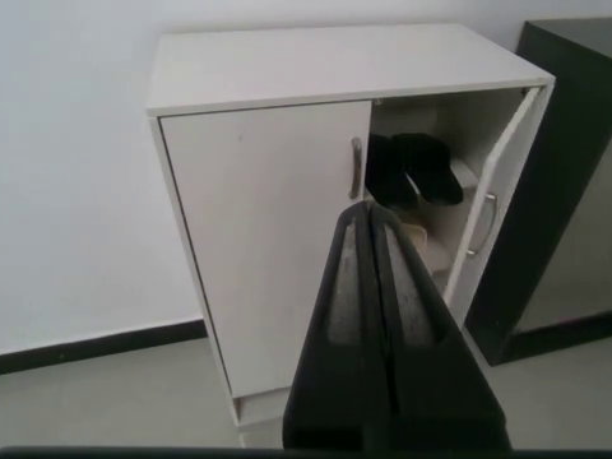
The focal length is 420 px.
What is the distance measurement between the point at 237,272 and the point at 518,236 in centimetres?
63.0

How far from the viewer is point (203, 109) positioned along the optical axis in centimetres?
49.0

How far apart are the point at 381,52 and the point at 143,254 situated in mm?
686

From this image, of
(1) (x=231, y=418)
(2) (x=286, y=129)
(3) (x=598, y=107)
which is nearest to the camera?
(2) (x=286, y=129)

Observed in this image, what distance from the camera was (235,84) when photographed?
1.737 ft

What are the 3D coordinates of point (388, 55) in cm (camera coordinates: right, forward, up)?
(12.3, 62.3, 26.0)

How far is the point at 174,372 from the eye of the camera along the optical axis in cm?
114.3

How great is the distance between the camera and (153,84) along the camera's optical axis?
523 millimetres

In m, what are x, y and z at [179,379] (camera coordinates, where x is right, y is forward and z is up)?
(-0.334, 1.129, -0.397)

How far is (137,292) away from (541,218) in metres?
0.946

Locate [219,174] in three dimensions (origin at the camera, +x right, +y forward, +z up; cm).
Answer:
(-11.0, 54.9, 7.1)

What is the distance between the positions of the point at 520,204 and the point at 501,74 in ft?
1.344

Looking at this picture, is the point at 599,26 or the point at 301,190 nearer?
the point at 301,190

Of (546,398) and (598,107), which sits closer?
(598,107)

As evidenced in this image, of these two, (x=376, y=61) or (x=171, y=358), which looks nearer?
(x=376, y=61)

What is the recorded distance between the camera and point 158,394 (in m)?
1.103

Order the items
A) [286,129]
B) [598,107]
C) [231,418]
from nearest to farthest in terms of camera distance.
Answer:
[286,129]
[598,107]
[231,418]

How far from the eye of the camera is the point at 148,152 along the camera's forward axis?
83.5cm

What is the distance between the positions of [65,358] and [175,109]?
0.956 meters

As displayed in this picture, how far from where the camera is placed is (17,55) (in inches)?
27.59

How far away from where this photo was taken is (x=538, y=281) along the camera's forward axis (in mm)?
880

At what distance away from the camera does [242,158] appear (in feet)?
1.784

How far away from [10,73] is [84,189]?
0.756ft
